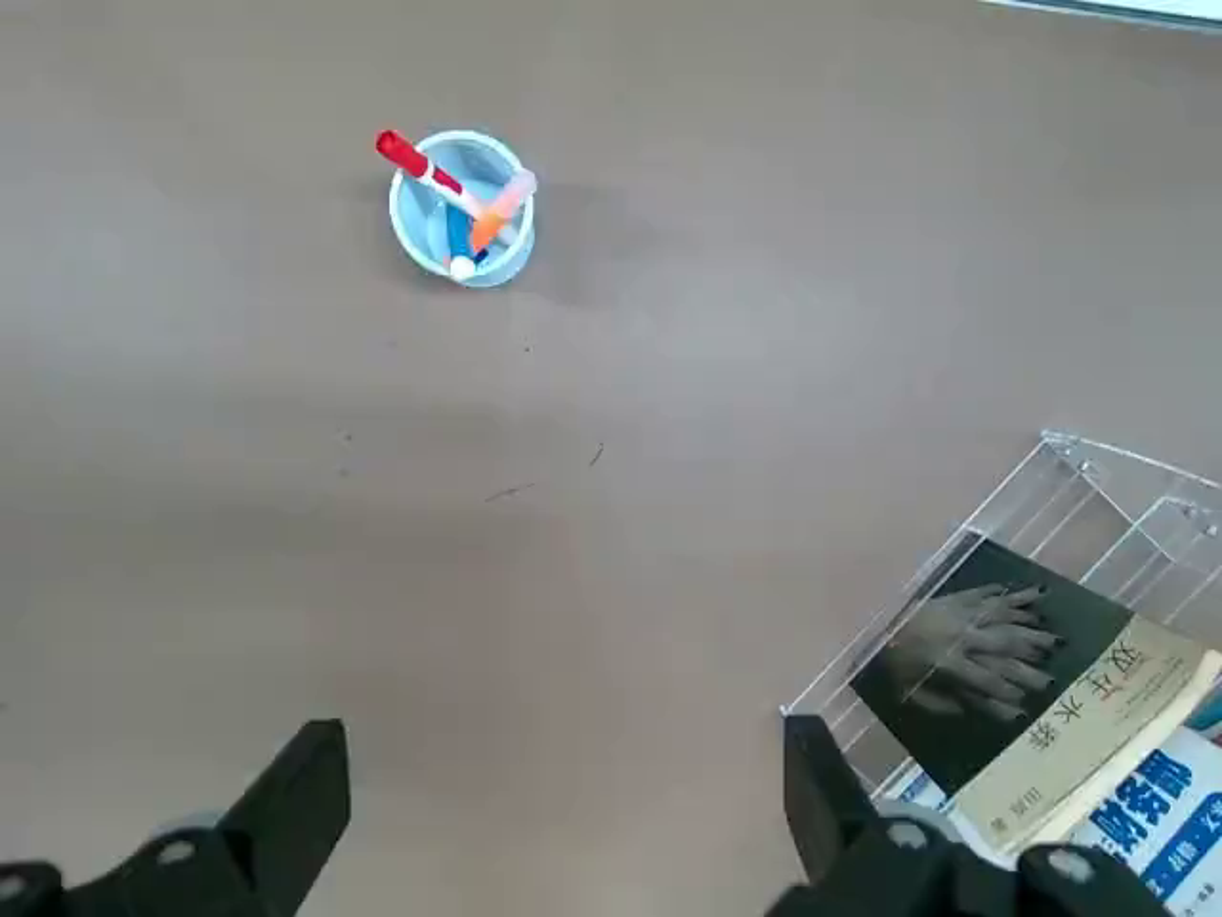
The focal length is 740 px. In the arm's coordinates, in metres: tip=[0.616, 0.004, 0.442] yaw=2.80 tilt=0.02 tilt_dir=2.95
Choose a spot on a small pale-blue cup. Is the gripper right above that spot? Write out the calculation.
Small pale-blue cup: pixel (472, 157)
Spot straight below the gripper: (592, 469)
Offset right in the picture ≈ -0.075 m
Offset up in the picture ≈ 0.216 m
Picture right, in the arm's axes = (cos(yaw), sin(yaw)) = (cos(2.80), sin(2.80)) = (-0.942, 0.335)
Picture up, in the arm's axes = (-sin(yaw), cos(yaw)) = (-0.335, -0.942)
Move = offset right × picture right + offset up × picture up = -0.075 × (-0.942, 0.335) + 0.216 × (-0.335, -0.942) = (-0.002, -0.229) m
Goal = tip + move = (0.616, 0.004) + (-0.002, -0.229) = (0.614, -0.225) m
Distance to move = √((-0.002)² + (-0.229)²) = 0.229 m
Lined up (within 0.02 m)? 0.229 ≥ 0.02, so no
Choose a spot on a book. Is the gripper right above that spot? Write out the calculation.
Book: pixel (1020, 686)
Spot straight below the gripper: (592, 469)
Offset right in the picture ≈ 0.279 m
Offset up in the picture ≈ -0.132 m
Picture right, in the arm's axes = (cos(yaw), sin(yaw)) = (cos(2.80), sin(2.80)) = (-0.942, 0.335)
Picture up, in the arm's axes = (-sin(yaw), cos(yaw)) = (-0.335, -0.942)
Move = offset right × picture right + offset up × picture up = 0.279 × (-0.942, 0.335) + (-0.132) × (-0.335, -0.942) = (-0.219, 0.218) m
Goal = tip + move = (0.616, 0.004) + (-0.219, 0.218) = (0.397, 0.222) m
Distance to move = √((-0.219)² + 0.218²) = 0.309 m
Lined up (within 0.02 m)? 0.309 ≥ 0.02, so no
